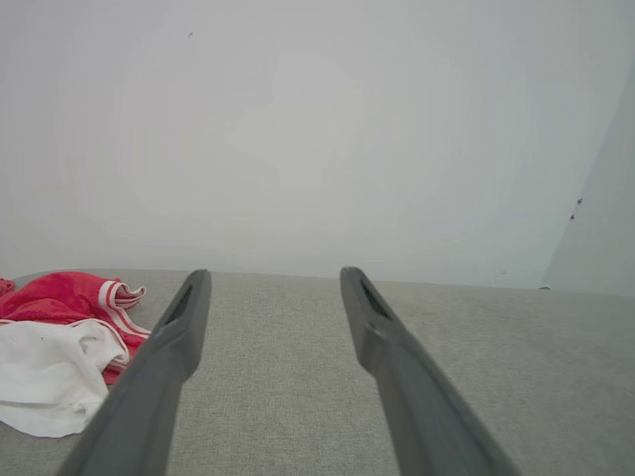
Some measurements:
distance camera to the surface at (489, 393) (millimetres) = 311
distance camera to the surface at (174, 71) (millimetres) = 487
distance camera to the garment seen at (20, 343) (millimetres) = 225
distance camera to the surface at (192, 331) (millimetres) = 80
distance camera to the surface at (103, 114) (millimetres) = 486
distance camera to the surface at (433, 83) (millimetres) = 578
